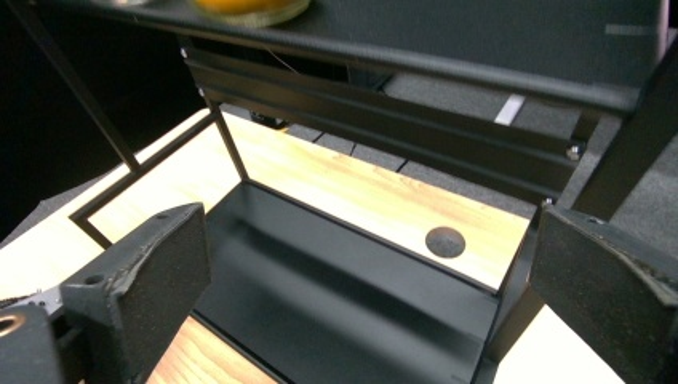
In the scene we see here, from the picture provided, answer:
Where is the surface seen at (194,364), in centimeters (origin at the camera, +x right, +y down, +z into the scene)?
(-14.1, 16.9, 33.9)

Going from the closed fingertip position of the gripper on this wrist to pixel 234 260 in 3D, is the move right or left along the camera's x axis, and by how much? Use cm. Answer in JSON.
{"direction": "left", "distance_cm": 13.2}

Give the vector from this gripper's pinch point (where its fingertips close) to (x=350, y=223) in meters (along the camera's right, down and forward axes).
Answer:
(0.007, 0.033, 0.328)

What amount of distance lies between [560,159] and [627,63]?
0.08 meters

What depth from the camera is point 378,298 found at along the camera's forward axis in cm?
36.2

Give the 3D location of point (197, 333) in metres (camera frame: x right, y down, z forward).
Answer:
(-0.146, 0.147, 0.359)

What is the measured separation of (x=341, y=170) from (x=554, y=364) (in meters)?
0.33

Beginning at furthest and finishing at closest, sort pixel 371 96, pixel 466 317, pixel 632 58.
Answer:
pixel 466 317 > pixel 371 96 > pixel 632 58

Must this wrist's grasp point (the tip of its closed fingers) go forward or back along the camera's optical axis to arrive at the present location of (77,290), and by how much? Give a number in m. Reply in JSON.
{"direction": "back", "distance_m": 0.057}

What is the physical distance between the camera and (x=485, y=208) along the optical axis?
1.427ft

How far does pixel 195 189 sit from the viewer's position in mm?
505

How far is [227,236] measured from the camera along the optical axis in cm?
43.5

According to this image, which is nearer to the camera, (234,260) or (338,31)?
(338,31)

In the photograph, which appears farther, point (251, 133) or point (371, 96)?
point (251, 133)

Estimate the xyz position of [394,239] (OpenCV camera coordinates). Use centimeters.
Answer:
(6.7, 5.7, 41.6)

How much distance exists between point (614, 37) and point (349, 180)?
381 millimetres

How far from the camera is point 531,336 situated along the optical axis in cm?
32.5

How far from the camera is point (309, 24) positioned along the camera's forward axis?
15.6 centimetres

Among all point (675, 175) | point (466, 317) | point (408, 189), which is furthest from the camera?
point (675, 175)

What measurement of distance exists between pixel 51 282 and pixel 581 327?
52.9cm

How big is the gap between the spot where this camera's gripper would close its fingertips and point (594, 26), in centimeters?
11.2

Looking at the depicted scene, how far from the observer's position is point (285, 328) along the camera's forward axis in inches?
13.74

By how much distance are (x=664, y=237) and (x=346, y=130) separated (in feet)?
4.39

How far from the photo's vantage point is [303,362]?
326mm

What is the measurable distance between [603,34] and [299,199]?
38.6cm

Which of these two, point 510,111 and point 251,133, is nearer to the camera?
point 251,133

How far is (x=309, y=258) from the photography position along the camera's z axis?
1.321ft
